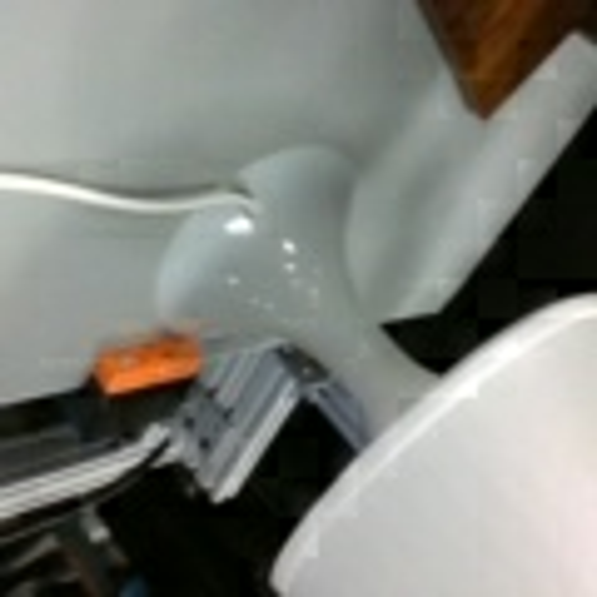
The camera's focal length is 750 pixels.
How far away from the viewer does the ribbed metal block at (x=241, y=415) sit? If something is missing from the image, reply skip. 28.3 inches.
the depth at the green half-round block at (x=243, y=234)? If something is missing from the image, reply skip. skip
